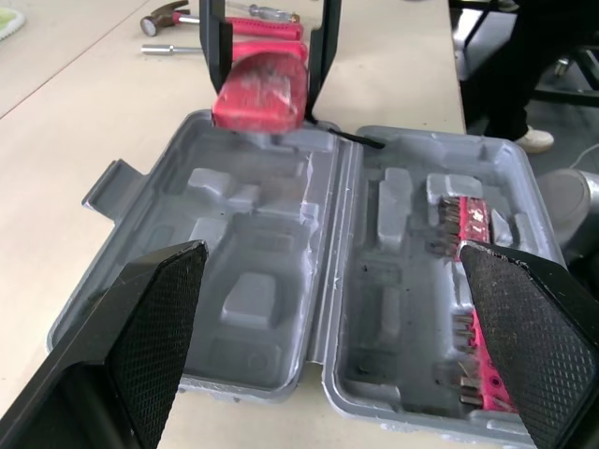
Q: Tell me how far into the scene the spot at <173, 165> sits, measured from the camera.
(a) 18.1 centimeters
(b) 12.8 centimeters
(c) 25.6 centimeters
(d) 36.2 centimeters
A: (c)
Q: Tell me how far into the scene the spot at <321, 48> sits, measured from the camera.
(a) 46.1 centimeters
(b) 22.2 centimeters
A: (b)
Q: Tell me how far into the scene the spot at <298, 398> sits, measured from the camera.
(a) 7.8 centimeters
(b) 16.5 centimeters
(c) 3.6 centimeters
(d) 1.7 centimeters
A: (b)
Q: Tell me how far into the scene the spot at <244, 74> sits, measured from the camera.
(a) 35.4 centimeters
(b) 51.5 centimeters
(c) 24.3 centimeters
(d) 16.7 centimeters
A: (c)
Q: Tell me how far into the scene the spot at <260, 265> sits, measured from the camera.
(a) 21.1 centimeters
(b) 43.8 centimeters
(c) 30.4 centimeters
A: (a)
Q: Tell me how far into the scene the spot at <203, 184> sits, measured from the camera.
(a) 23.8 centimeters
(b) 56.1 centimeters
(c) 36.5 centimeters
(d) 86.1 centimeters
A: (a)
